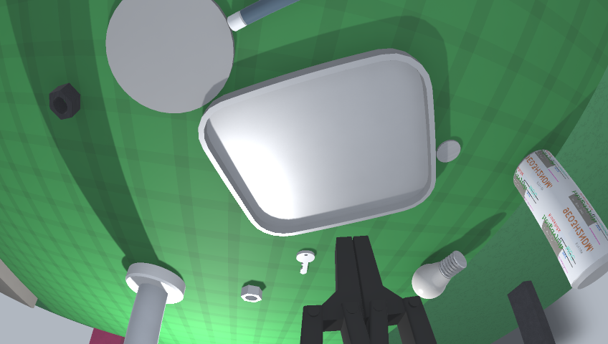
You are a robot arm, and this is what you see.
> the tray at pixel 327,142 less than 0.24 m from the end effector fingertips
Yes.
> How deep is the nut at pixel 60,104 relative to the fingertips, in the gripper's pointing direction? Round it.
0.10 m.
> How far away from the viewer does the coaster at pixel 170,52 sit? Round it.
0.17 m.
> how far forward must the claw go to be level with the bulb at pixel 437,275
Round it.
0.08 m.
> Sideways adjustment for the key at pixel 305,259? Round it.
0.02 m to the left.
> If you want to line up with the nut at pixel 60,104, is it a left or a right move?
Left.
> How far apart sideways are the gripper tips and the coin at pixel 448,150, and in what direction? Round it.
0.10 m to the right.
